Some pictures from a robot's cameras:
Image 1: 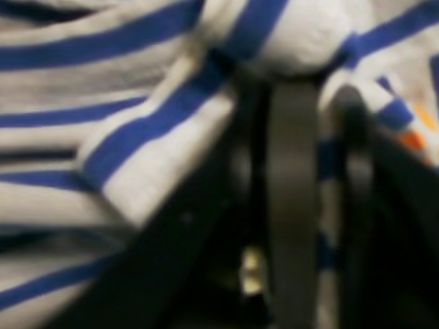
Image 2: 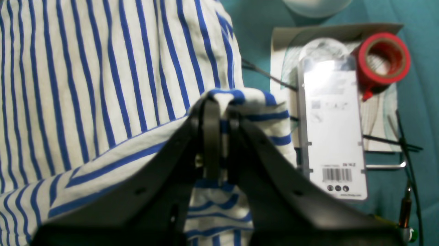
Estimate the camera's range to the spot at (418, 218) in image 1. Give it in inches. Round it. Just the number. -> 3
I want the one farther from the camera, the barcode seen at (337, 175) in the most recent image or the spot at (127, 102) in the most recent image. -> spot at (127, 102) in the most recent image
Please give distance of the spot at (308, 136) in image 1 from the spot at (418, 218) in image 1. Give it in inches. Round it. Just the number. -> 1
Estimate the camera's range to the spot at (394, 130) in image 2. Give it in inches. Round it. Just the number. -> 7
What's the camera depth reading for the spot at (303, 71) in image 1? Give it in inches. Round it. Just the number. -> 4
